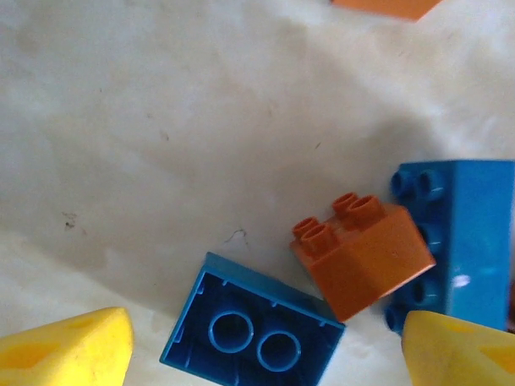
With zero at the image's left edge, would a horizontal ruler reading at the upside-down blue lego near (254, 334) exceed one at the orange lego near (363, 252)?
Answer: no
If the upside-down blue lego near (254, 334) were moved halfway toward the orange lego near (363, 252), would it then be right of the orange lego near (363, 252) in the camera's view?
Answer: no
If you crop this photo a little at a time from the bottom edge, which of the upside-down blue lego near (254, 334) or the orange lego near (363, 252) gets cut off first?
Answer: the upside-down blue lego
